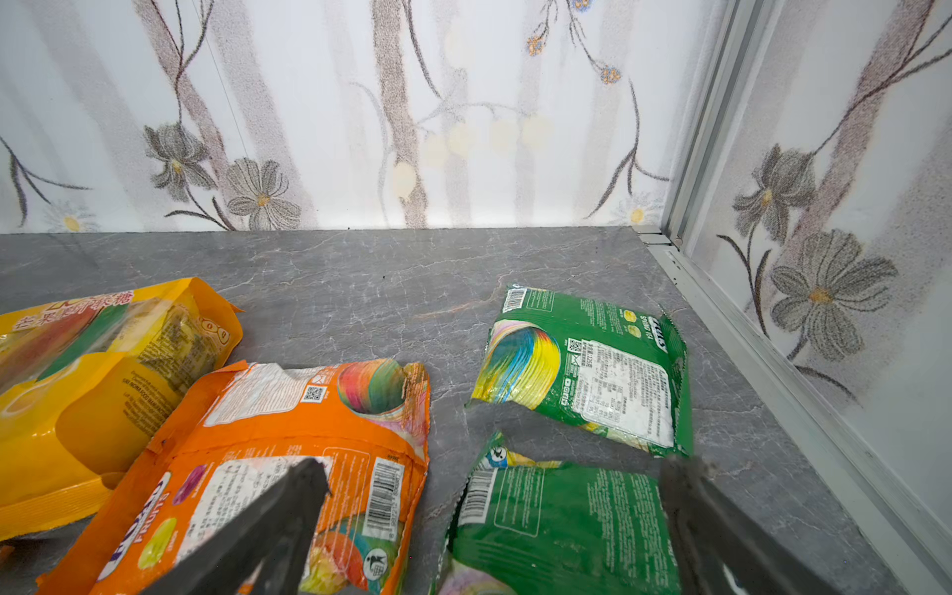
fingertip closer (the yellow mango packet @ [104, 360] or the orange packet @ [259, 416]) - The orange packet.
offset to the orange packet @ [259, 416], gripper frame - Left: 0.131 metres; down: 0.063 metres; forward: 0.082 metres.
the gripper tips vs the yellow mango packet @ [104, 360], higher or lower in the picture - Lower.
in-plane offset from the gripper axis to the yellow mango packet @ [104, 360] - Left: 0.209 metres; down: 0.030 metres.
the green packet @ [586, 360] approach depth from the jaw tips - 0.124 metres.
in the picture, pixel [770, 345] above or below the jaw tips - Above.
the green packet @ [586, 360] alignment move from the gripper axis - Right: 0.070 metres; down: 0.061 metres.
